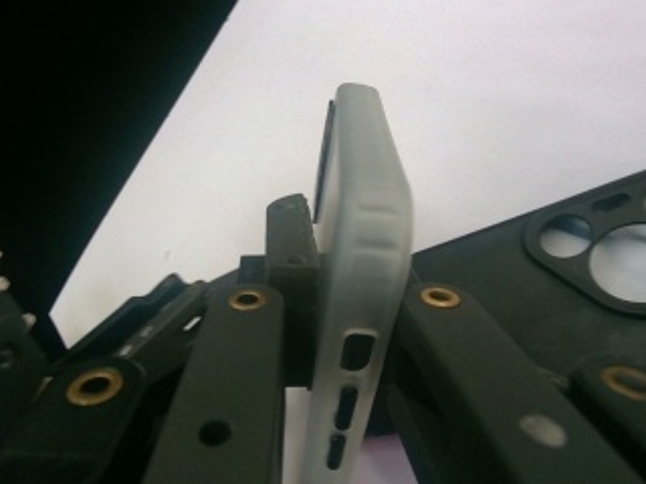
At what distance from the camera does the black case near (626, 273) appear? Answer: The camera is 6.7in from the black case near (626, 273).
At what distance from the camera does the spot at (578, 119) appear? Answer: The camera is 8.0in from the spot at (578, 119).
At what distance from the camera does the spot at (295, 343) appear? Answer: The camera is 3.4in from the spot at (295, 343).
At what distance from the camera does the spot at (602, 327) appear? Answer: The camera is 6.2in from the spot at (602, 327).
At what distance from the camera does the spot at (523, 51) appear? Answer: The camera is 9.3in from the spot at (523, 51).
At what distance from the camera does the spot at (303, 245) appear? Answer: The camera is 3.7in from the spot at (303, 245).
